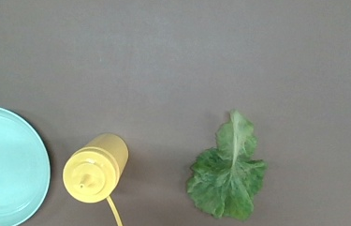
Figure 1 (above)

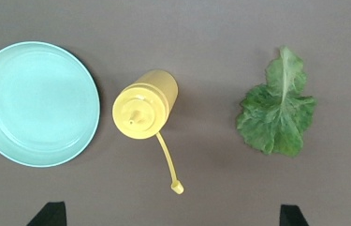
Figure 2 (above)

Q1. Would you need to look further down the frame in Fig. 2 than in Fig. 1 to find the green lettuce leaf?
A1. no

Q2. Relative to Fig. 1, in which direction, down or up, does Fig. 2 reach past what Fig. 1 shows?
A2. down

